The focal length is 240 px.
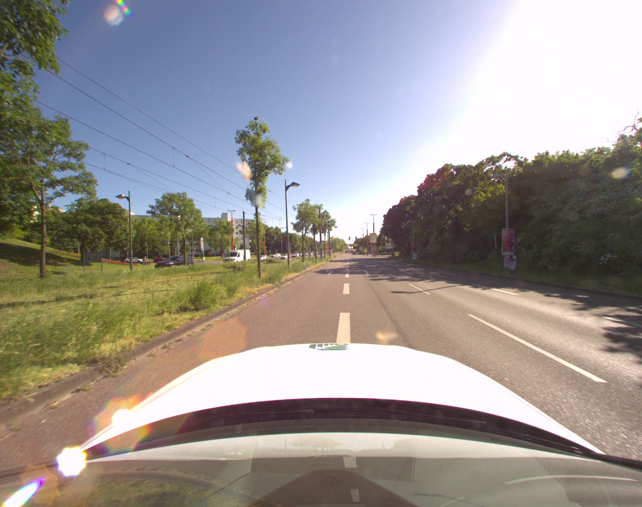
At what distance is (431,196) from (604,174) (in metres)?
16.2

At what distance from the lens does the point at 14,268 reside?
21.5 meters

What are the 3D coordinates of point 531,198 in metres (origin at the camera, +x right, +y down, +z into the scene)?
(16.74, -4.28, 19.49)

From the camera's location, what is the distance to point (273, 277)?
35.1 feet

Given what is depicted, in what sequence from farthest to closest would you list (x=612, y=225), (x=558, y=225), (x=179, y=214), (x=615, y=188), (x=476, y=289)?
(x=179, y=214) → (x=558, y=225) → (x=615, y=188) → (x=612, y=225) → (x=476, y=289)

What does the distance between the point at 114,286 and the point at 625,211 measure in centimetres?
2615

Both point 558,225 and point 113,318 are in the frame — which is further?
point 558,225

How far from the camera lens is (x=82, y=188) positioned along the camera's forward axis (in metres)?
14.3

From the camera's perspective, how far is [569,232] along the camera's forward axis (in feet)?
42.8

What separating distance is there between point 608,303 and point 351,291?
24.8 feet

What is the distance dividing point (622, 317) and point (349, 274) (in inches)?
467

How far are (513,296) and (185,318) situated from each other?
31.4ft

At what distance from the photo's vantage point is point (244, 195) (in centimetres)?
1164

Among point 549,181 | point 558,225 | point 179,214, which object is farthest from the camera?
point 179,214

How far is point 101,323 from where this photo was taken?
385 cm

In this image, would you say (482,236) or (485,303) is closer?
(485,303)

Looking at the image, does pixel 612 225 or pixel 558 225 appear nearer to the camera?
pixel 612 225

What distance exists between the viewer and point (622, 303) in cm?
686

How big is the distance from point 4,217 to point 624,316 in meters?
47.1

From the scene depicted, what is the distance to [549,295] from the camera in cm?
816

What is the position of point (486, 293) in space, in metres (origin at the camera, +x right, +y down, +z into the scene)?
(5.85, 1.48, 8.72)

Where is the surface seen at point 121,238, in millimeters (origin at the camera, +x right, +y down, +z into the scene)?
(-26636, -1815, 31365)

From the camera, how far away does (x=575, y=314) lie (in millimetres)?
5702
